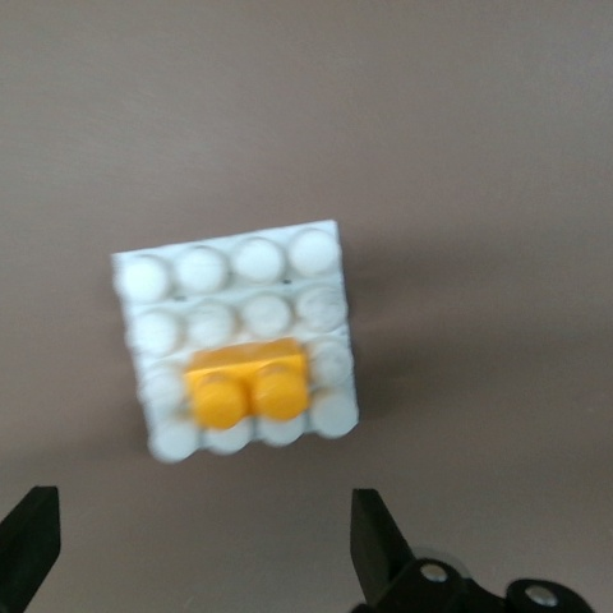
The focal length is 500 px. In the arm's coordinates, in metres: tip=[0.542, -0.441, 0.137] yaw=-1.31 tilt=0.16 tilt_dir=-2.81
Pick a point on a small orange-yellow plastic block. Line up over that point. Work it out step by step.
Small orange-yellow plastic block: at (236, 382)
Going straight down, the gripper lands at: (216, 395)
Offset right in the image ≈ 0.011 m
Offset up in the image ≈ 0.004 m
Image right, in the arm's axes = (cos(yaw), sin(yaw)) = (cos(-1.31), sin(-1.31)) = (0.258, -0.966)
Image up, in the arm's axes = (-sin(yaw), cos(yaw)) = (0.966, 0.258)
Move = offset right × image right + offset up × image up = 0.011 × (0.258, -0.966) + 0.004 × (0.966, 0.258) = (0.007, -0.010) m
New position = tip + move = (0.542, -0.441) + (0.007, -0.010) = (0.549, -0.451) m
Distance to move = √(0.007² + (-0.010)²) = 0.012 m
Lined up before moving (within 0.02 m)? 0.012 < 0.02, so yes
